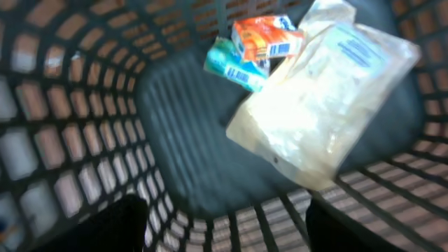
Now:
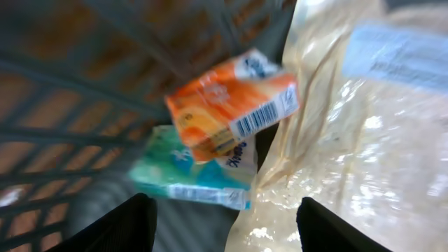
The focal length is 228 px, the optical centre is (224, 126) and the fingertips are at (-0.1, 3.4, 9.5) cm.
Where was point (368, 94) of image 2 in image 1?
[331, 56]
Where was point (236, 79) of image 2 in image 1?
[273, 26]
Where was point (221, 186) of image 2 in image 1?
[253, 74]
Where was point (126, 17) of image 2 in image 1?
out of view
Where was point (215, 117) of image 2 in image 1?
[263, 39]
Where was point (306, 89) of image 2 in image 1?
[305, 45]
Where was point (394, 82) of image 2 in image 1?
[343, 54]
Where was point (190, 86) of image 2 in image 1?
[250, 21]
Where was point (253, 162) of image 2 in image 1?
[267, 72]
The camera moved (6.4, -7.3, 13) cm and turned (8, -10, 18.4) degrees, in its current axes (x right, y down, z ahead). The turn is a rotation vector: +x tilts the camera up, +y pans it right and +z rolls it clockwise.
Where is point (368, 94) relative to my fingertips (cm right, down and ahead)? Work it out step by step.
Same point in image 1: (331, 56)
Lens distortion: small
Without the rotation = (331, 56) rotated by (-8, 10, -18.4) degrees = (352, 47)
Shift in y = 47 - 94 = -47 px
Pixels from centre = 47 - 126 = -79 px
Depth = (focal length · move down - pixels from centre · move ahead) / shift = (228 · (-7.3) - (-79) · 13) / (-47) = (-1664.4 - (-1027)) / (-47) = -637.4 / (-47) = 13.6 cm
Right of the camera = (x - centre x) · depth / focal length = (368 - 224) · 13.6 / 228 = 8.6 cm
Down from the camera = (y - centre y) · depth / focal length = (94 - 126) · 13.6 / 228 = -1.9 cm
From the fingertips = (right, down, depth) - fingertips = (8.6, -1.9, 13.6) - (-0.1, 3.4, 9.5) = (8.7, -5.3, 4.1) cm
Between the fingers? no
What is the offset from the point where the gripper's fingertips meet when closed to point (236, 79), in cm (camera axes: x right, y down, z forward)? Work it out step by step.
Same point in image 1: (273, 26)
Lens distortion: small
Without the rotation = (273, 26) rotated by (-8, 10, -18.4) degrees = (283, 42)
Shift in x = 283 - 236 = 47 px
Pixels from centre = 283 - 224 = 59 px
Depth = (focal length · move right - pixels from centre · move ahead) / shift = (228 · 6.4 - 59 · 13) / 47 = (1459.2 - 767) / 47 = 692.2 / 47 = 14.7 cm
Right of the camera = (x - centre x) · depth / focal length = (236 - 224) · 14.7 / 228 = 0.8 cm
Down from the camera = (y - centre y) · depth / focal length = (79 - 126) · 14.7 / 228 = -3.0 cm
From the fingertips = (right, down, depth) - fingertips = (0.8, -3.0, 14.7) - (-0.1, 3.4, 9.5) = (0.9, -6.4, 5.2) cm
Between the fingers? no
